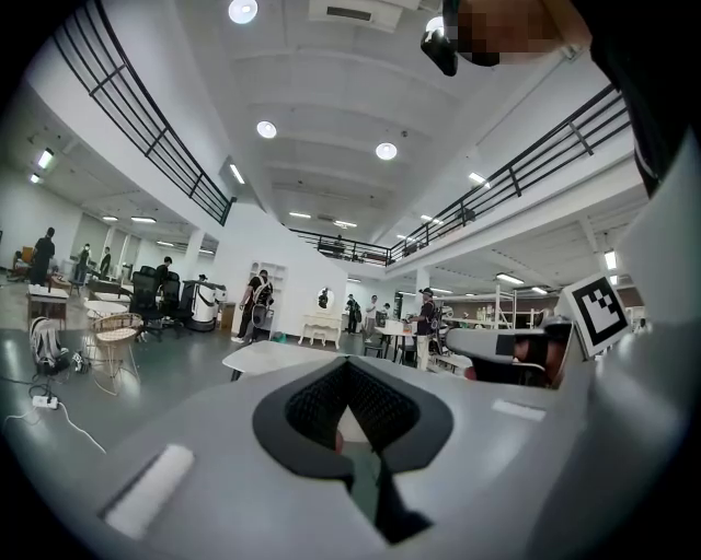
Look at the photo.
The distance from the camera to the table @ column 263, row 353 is 1033 millimetres.
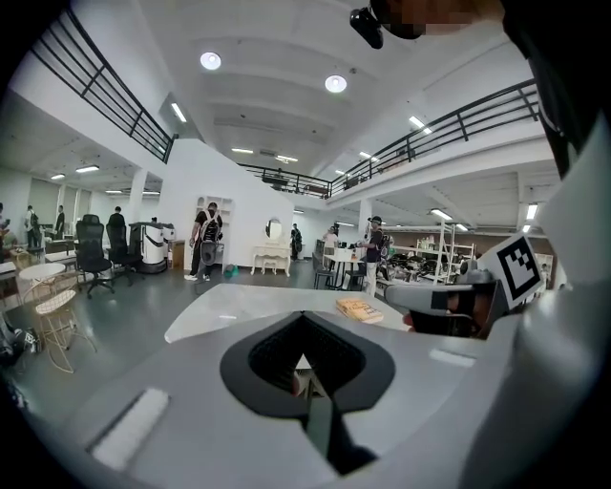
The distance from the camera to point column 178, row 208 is 2982 millimetres.
